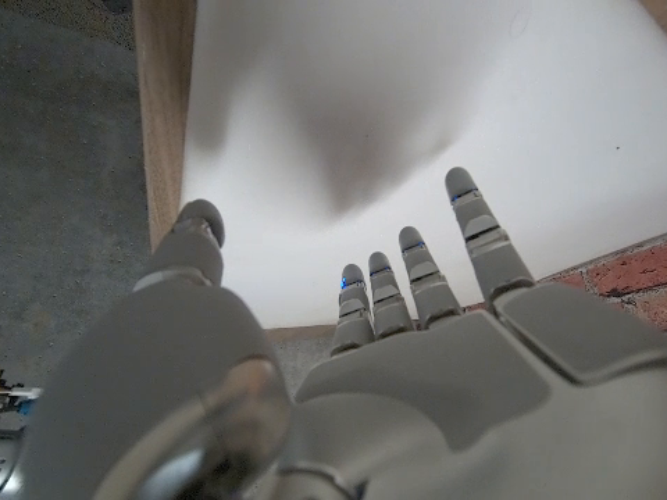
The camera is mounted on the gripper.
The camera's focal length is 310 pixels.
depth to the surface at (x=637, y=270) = 52.4cm
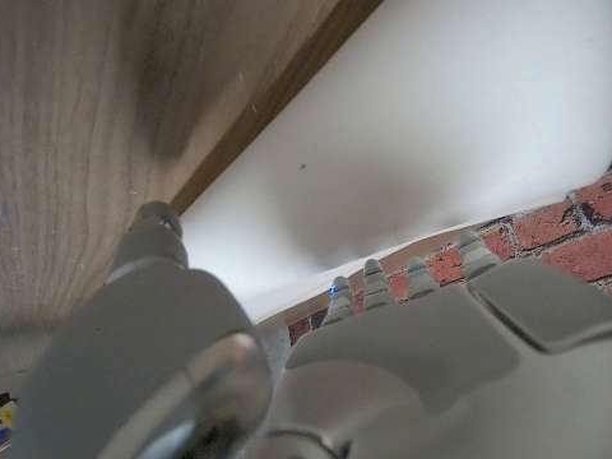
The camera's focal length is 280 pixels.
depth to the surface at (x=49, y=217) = 17.8cm
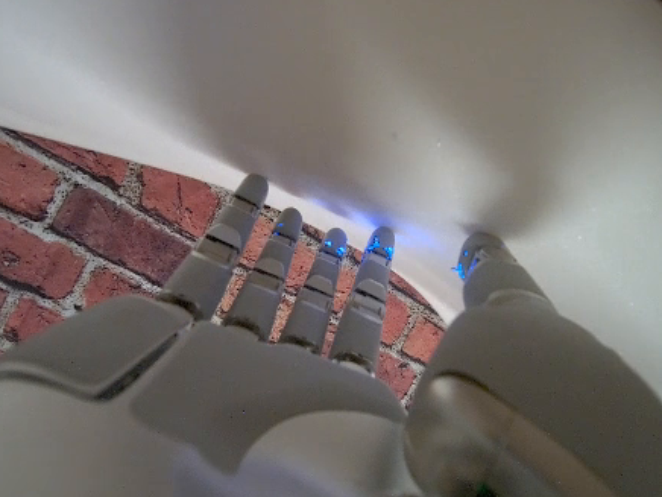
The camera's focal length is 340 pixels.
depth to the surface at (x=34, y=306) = 36.9cm
